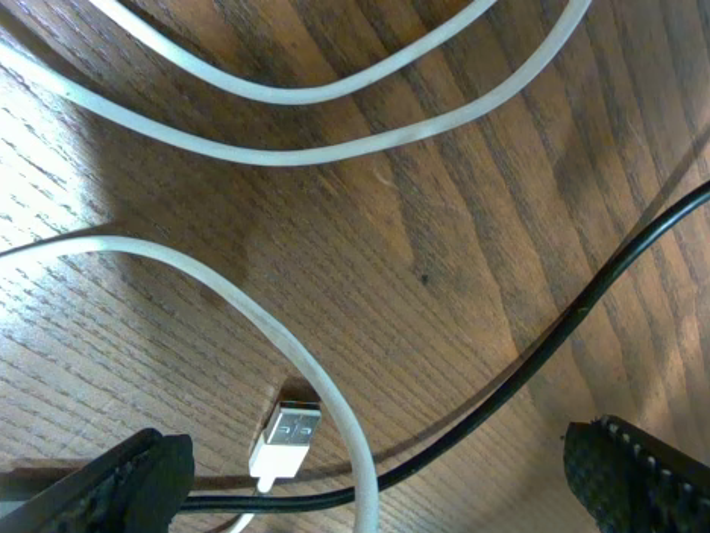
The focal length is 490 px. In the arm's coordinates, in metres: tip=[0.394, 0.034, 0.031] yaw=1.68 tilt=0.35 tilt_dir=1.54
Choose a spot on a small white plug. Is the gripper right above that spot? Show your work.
Small white plug: pixel (284, 441)
Where the gripper would land: (319, 334)
Error right in the image ≈ -0.013 m
Error up in the image ≈ -0.032 m
Image right, in the arm's axes = (cos(yaw), sin(yaw)) = (cos(1.68), sin(1.68)) = (-0.109, 0.994)
Image up, in the arm's axes = (-sin(yaw), cos(yaw)) = (-0.994, -0.109)
Move = error right × image right + error up × image up = -0.013 × (-0.109, 0.994) + (-0.032) × (-0.994, -0.109) = (0.033, -0.009) m
Goal = tip + move = (0.394, 0.034) + (0.033, -0.009) = (0.427, 0.025) m
Distance to move = √(0.033² + (-0.009)²) = 0.034 m
Lined up (within 0.02 m)? 0.034 ≥ 0.02, so no
